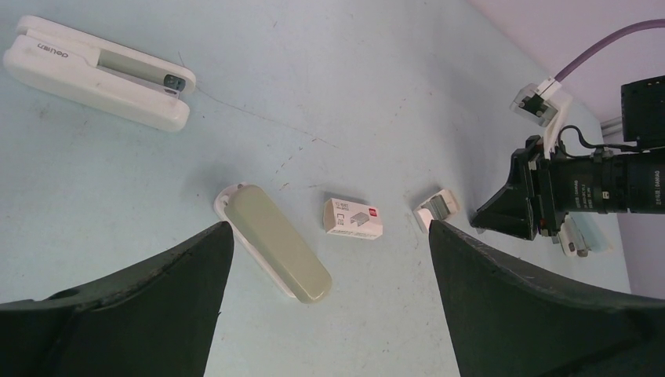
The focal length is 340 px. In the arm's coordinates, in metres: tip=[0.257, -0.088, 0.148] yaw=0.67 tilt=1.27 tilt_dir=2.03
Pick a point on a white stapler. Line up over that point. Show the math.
White stapler: pixel (72, 64)
Spot straight below the gripper: (233, 261)
Gap right in the picture ≈ -0.123 m
Gap up in the picture ≈ 0.112 m
Picture right, in the arm's axes = (cos(yaw), sin(yaw)) = (cos(0.67), sin(0.67)) = (0.784, 0.621)
Picture up, in the arm's axes = (-sin(yaw), cos(yaw)) = (-0.621, 0.784)
Move = gap right × picture right + gap up × picture up = -0.123 × (0.784, 0.621) + 0.112 × (-0.621, 0.784) = (-0.166, 0.011) m
Target = tip + move = (0.257, -0.088) + (-0.166, 0.011) = (0.091, -0.077) m
Distance to move = √((-0.166)² + 0.011²) = 0.166 m
Lined up before the move (within 0.02 m)? 0.166 ≥ 0.02, so no
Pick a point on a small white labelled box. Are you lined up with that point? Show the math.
Small white labelled box: pixel (352, 219)
Spot straight below the gripper: (233, 261)
Gap right in the picture ≈ 0.098 m
Gap up in the picture ≈ 0.042 m
Picture right, in the arm's axes = (cos(yaw), sin(yaw)) = (cos(0.67), sin(0.67)) = (0.784, 0.621)
Picture up, in the arm's axes = (-sin(yaw), cos(yaw)) = (-0.621, 0.784)
Move = gap right × picture right + gap up × picture up = 0.098 × (0.784, 0.621) + 0.042 × (-0.621, 0.784) = (0.051, 0.094) m
Target = tip + move = (0.257, -0.088) + (0.051, 0.094) = (0.308, 0.006) m
Distance to move = √(0.051² + 0.094²) = 0.107 m
Lined up (within 0.02 m)? 0.107 ≥ 0.02, so no
